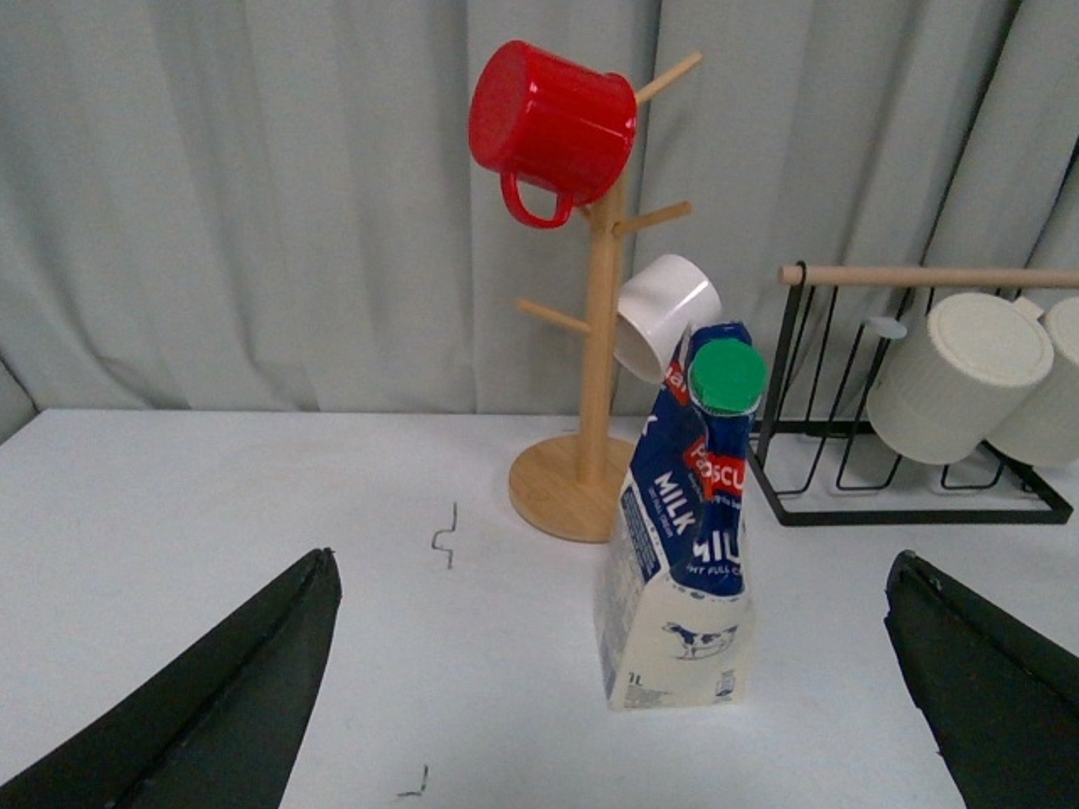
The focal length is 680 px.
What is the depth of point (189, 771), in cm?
6.5
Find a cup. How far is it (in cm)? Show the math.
Pixel: (552, 122)
Endpoints: (518, 219), (572, 63)
Size in pixels = √((572 − 518)² + (219 − 63)²) = 165 px
Physical size ≈ 8.5 cm
Depth = focal length × physical size / size in pixels = 680 × 8.5 / 165 = 35.0 cm
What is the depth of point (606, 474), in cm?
53.0
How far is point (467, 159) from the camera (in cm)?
48.8
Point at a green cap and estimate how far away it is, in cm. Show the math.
Pixel: (729, 371)
Endpoints: (690, 375), (766, 375)
Size in pixels = 766 − 690 = 76 px
Physical size ≈ 3.1 cm
Depth = focal length × physical size / size in pixels = 680 × 3.1 / 76 = 27.7 cm
